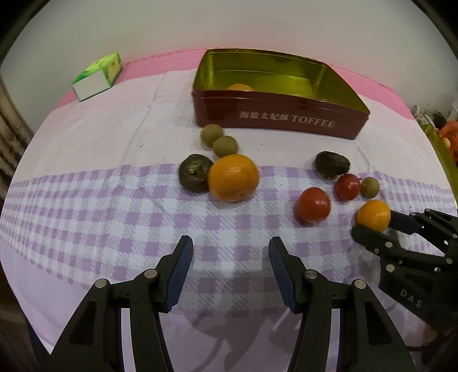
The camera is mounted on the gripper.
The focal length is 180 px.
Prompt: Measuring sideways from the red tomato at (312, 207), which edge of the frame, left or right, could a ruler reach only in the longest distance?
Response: left

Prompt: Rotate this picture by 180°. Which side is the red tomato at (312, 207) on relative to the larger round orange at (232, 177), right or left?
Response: left

